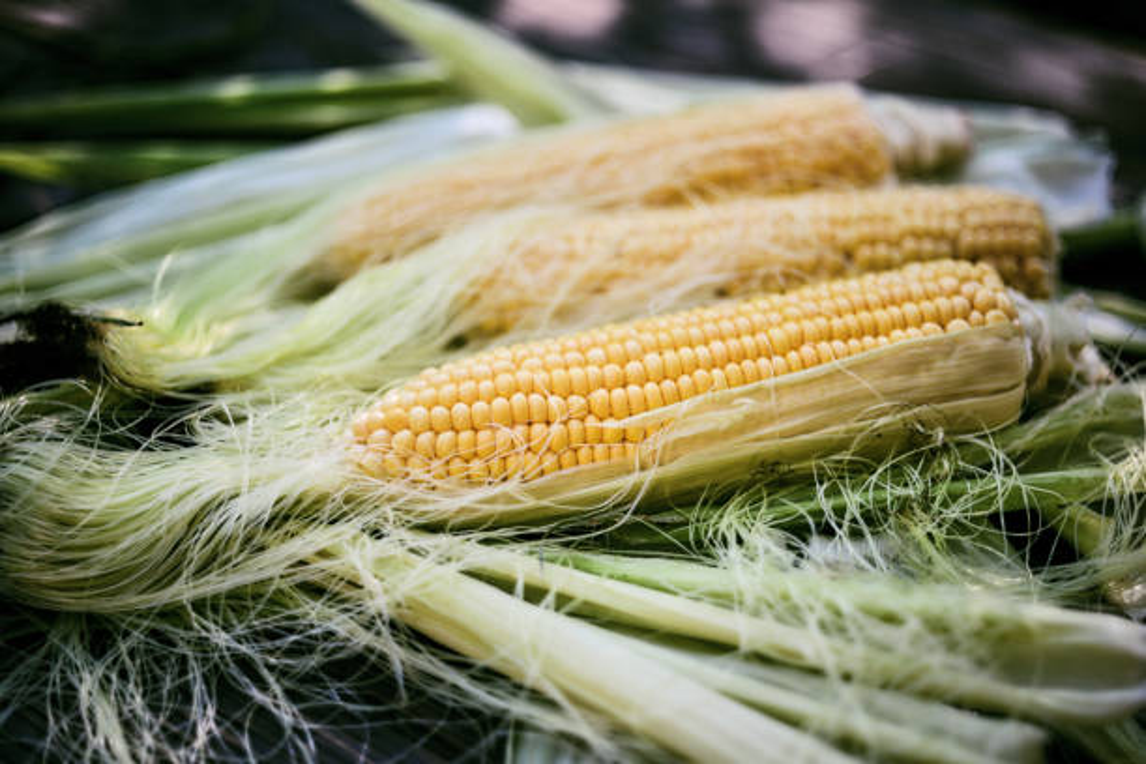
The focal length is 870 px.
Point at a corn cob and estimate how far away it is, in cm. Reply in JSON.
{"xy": [690, 367], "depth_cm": 22.1}
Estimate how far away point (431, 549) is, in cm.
21.3
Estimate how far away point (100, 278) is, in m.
0.30
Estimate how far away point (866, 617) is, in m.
0.19
